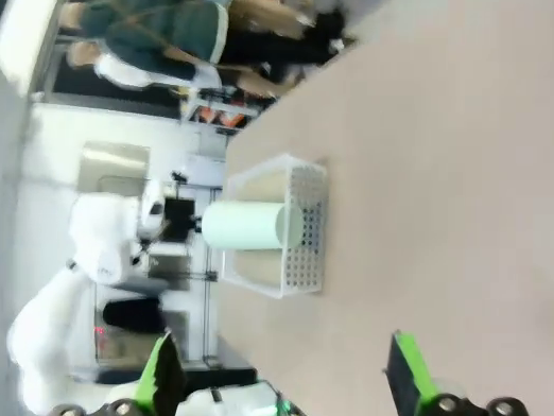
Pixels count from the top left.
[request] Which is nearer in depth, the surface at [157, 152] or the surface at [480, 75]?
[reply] surface at [480, 75]
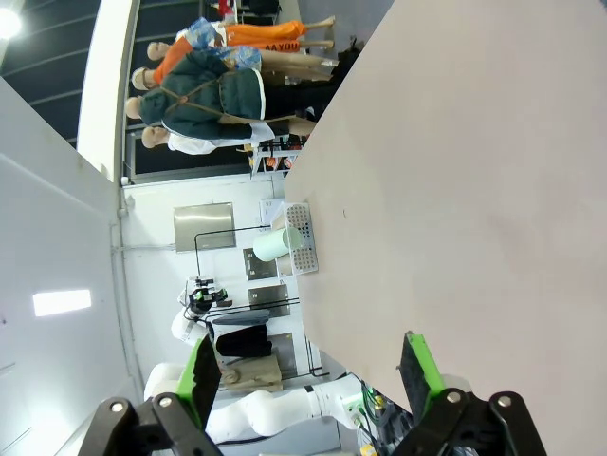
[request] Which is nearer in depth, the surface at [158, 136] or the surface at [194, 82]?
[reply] surface at [194, 82]
